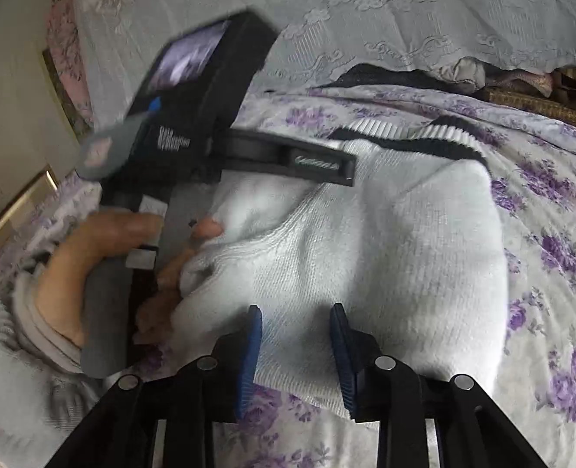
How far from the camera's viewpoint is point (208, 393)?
68 mm

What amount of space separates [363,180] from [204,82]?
0.390 feet

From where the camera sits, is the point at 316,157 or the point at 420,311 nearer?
the point at 420,311

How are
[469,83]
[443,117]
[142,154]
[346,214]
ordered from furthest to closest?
[469,83] > [443,117] > [346,214] > [142,154]

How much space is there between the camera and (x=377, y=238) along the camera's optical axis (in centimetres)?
14.3

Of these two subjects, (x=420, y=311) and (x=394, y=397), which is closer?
(x=394, y=397)

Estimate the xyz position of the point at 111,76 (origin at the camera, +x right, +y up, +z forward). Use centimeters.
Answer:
(-59.2, 53.4, 63.9)

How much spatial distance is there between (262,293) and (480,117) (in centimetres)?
32.9

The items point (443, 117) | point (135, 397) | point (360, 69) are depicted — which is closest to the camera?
point (135, 397)

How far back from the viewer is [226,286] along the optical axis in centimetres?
12.3

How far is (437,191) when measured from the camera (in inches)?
5.80

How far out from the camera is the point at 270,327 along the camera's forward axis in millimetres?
125

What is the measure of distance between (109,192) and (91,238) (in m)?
0.027

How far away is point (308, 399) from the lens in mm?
112

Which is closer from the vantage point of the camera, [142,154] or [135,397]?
[135,397]

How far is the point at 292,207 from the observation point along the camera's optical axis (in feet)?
0.537

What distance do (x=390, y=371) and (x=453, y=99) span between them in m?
0.371

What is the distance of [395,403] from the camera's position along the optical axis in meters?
0.058

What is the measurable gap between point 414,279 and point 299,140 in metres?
0.087

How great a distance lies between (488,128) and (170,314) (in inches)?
14.11

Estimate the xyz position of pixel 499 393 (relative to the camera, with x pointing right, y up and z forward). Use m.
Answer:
(0.106, -0.079, 0.085)

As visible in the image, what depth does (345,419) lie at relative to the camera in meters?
0.103

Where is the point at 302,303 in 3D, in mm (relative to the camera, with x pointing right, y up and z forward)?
(7, -34, 130)
